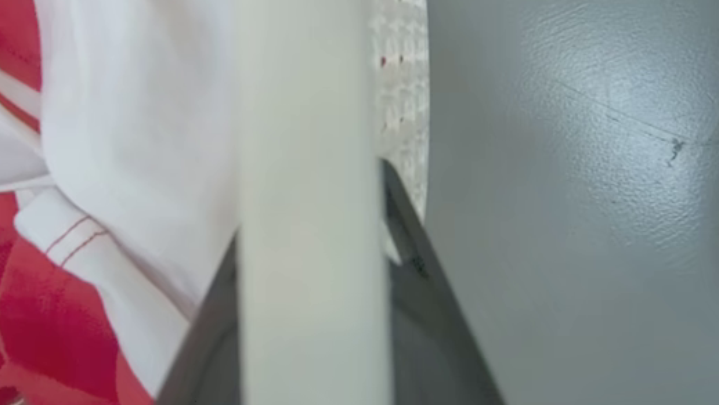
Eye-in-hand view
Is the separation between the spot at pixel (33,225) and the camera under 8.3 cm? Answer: no
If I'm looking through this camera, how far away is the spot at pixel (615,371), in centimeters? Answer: About 41.2 cm.
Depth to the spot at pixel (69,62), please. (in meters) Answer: Somewhere near 0.137 m.
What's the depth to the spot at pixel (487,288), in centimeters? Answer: Estimated at 41.9 cm.
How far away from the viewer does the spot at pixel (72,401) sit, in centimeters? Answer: 17.4 cm, roughly.
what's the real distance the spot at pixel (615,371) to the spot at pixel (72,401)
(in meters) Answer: It's about 0.327 m.
